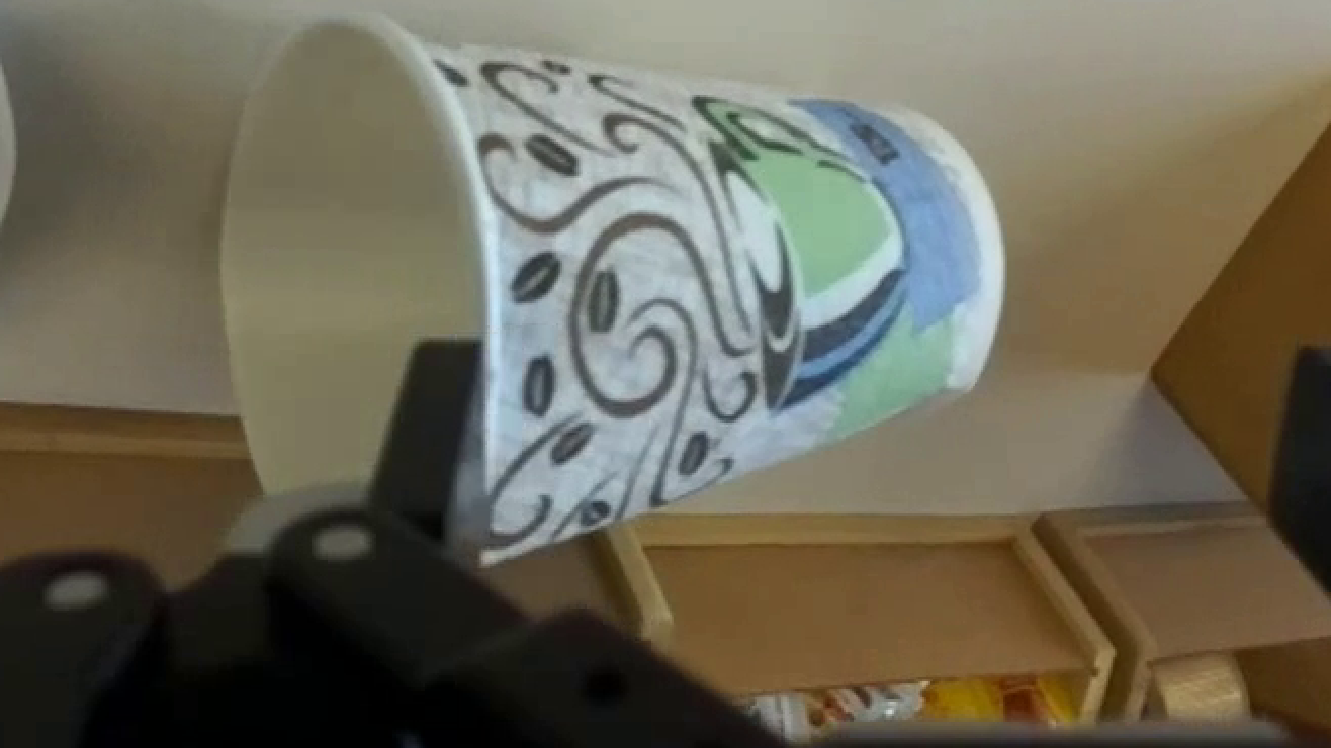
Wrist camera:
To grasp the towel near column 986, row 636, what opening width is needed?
Towel not visible
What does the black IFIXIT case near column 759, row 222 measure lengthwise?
No black IFIXIT case in view
